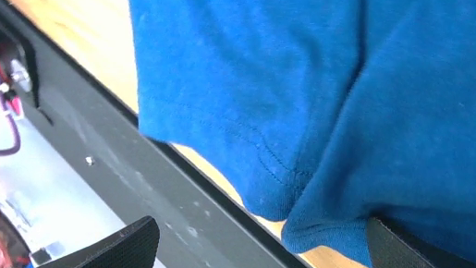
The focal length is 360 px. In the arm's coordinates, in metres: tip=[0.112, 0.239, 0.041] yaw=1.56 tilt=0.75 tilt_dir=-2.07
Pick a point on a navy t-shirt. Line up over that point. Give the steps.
Navy t-shirt: pixel (356, 85)
Where the gripper would land: (274, 212)
Offset right in the picture ~ 0.025 m
Offset up in the picture ~ 0.057 m
Picture right, in the arm's axes = (cos(yaw), sin(yaw)) = (cos(1.56), sin(1.56)) = (0.011, 1.000)
Picture up, in the arm's axes = (-sin(yaw), cos(yaw)) = (-1.000, 0.011)
Move = offset right * picture right + offset up * picture up = 0.025 * (0.011, 1.000) + 0.057 * (-1.000, 0.011) = (-0.057, 0.026) m
Target = tip + move = (0.112, 0.239) + (-0.057, 0.026) = (0.055, 0.265) m
Length of the move = sqrt((-0.057)**2 + 0.026**2) = 0.063 m
Already lined up (within 0.02 m)? 0.063 >= 0.02, so no
